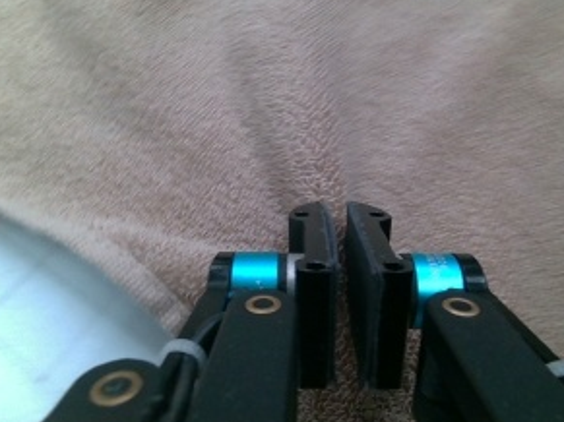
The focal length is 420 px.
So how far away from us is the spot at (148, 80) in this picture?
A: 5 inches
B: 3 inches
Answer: A
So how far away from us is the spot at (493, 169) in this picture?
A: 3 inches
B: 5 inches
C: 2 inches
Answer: B
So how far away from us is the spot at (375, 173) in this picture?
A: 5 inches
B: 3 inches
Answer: A
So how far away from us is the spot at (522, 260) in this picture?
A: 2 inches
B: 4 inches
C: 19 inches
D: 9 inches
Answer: B
